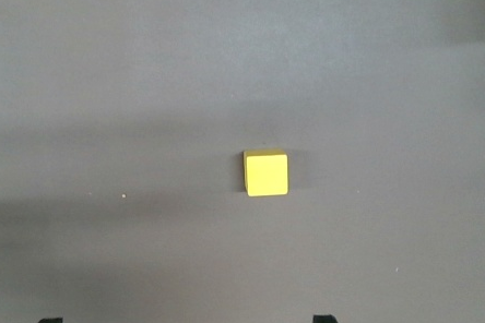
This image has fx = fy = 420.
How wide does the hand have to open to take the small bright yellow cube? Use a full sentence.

A grasp on the small bright yellow cube requires a jaw opening of about 5.0 centimetres.

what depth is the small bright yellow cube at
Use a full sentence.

Measured from the camera, the small bright yellow cube is 50.9 centimetres away.

